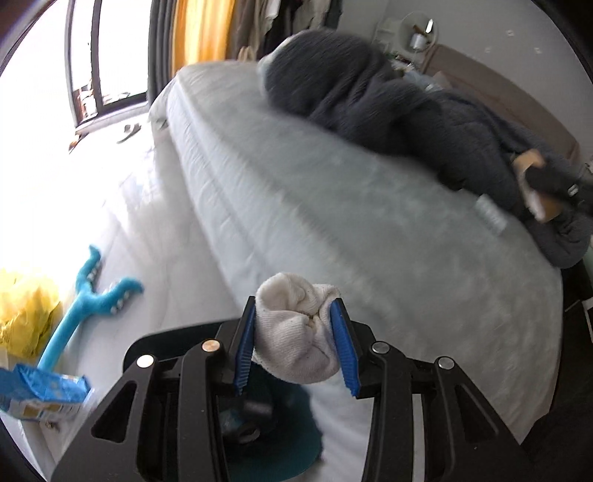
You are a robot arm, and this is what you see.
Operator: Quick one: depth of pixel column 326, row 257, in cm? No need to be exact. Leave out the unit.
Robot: 17
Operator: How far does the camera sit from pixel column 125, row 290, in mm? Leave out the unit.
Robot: 496
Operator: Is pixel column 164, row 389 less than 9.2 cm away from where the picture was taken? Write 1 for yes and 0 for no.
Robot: 1
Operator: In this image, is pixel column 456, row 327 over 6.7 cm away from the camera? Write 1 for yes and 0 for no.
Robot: 1
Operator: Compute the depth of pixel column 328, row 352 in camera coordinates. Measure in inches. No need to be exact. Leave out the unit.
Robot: 4
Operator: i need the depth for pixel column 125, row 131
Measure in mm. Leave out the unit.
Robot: 1060
